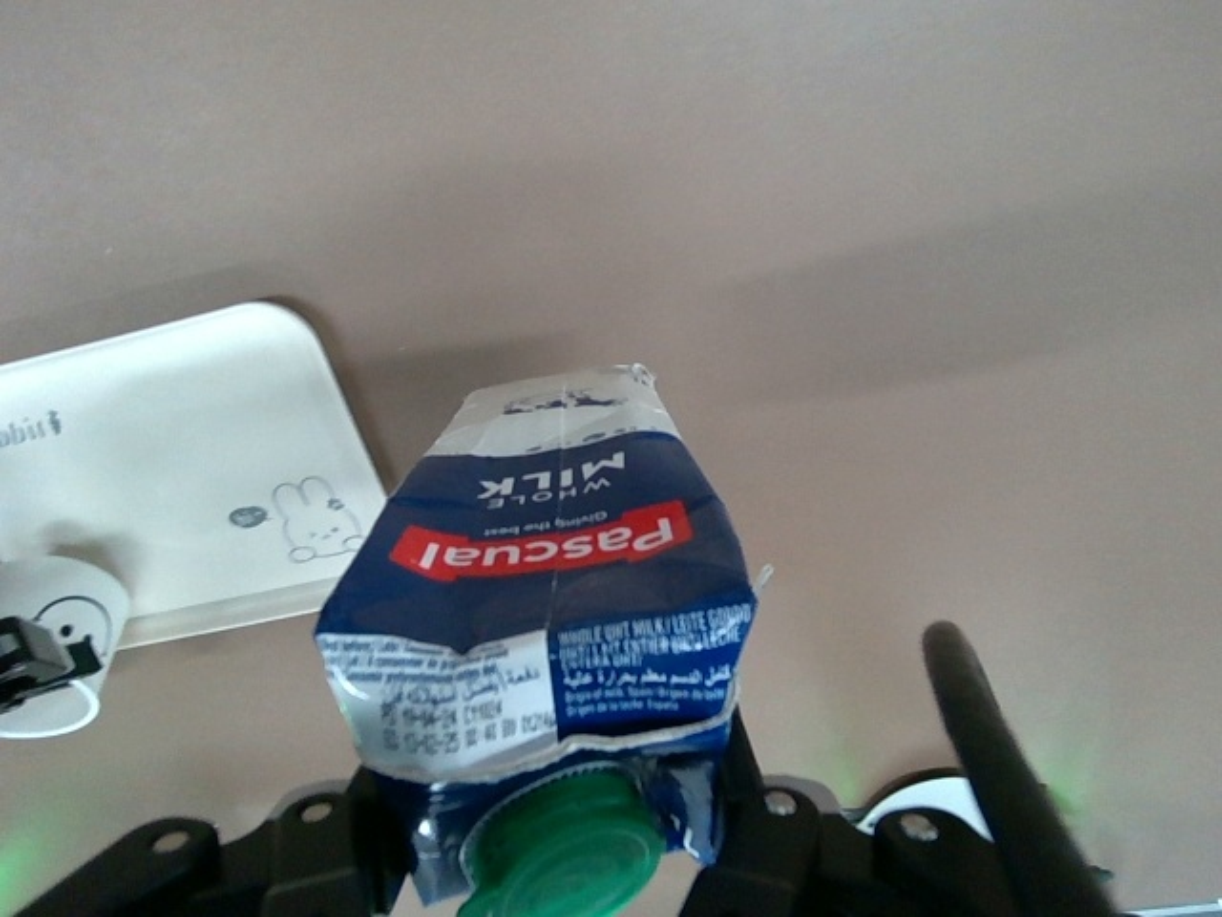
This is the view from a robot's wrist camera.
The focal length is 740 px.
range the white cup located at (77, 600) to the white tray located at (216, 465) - 0.126 m
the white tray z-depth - 0.482 m
